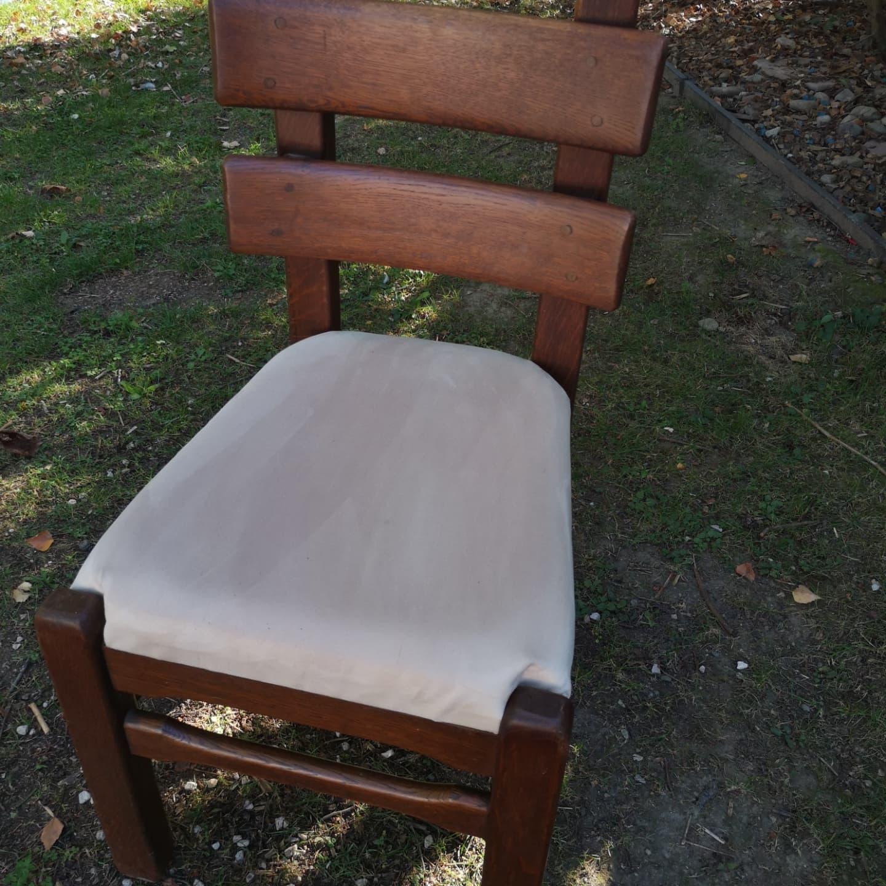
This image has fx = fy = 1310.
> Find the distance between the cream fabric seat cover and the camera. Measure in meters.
1.12 m
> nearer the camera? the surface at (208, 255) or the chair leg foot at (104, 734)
the chair leg foot at (104, 734)
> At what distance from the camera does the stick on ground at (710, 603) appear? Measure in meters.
1.62 m
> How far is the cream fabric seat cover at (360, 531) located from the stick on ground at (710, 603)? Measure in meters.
0.65 m
